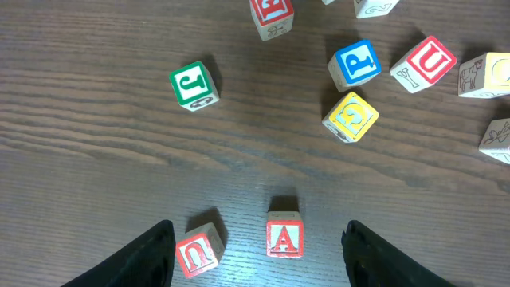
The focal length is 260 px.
If the image were cropped to keep only x < width / 2, would the umbrella-marked cube at x=484, y=72 be cut out?
=> Yes.
Leave the leftmost of the two items and take the other. Which one gets taken, the block at x=201, y=249 or the umbrella-marked cube at x=484, y=72?
=> The umbrella-marked cube.
If you slide a card upward over the picture from the bottom, which of the block at x=201, y=249 or the umbrella-marked cube at x=484, y=72 disappears later?
=> The umbrella-marked cube.
